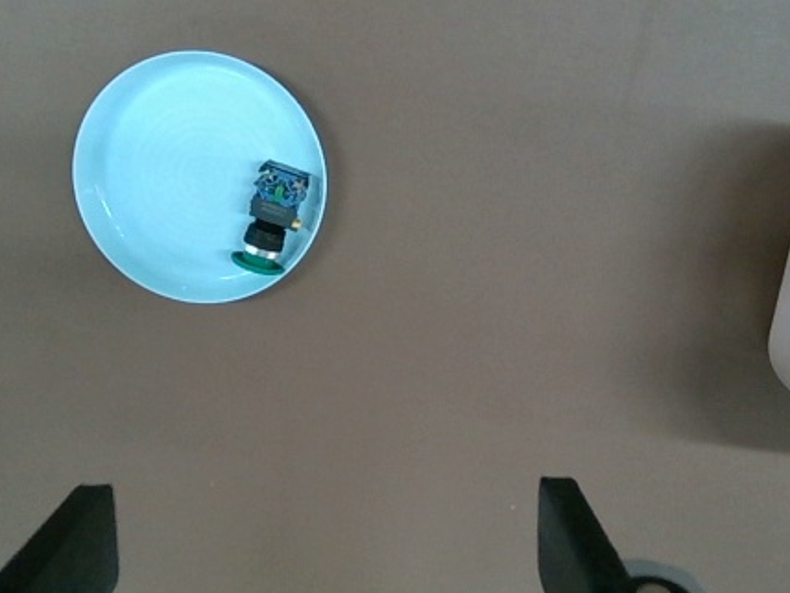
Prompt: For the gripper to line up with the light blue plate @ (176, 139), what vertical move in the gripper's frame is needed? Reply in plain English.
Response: 0.091 meters up.

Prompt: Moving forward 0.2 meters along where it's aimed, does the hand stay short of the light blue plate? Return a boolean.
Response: true

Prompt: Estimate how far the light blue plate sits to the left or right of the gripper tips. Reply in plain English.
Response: 0.136 meters to the left.

